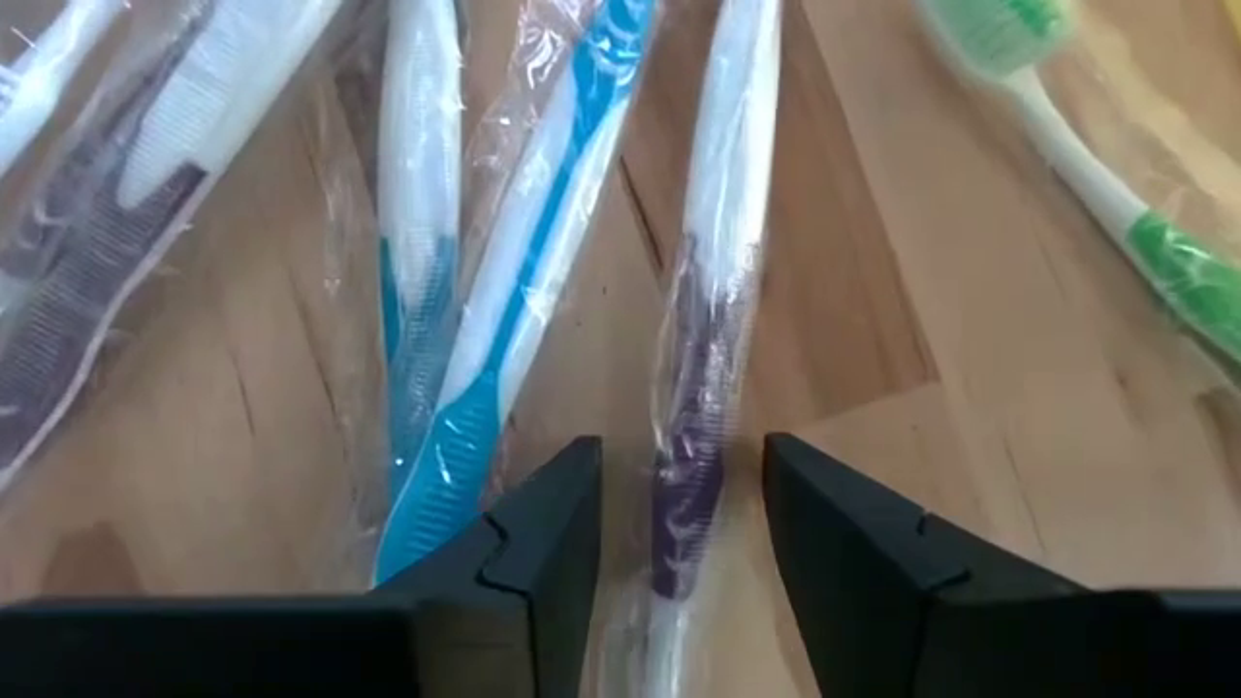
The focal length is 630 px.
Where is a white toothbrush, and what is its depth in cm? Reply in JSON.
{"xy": [130, 183], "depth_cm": 9.9}
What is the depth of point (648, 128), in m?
0.112
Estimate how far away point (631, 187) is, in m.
0.111
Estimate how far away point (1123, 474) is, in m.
0.110
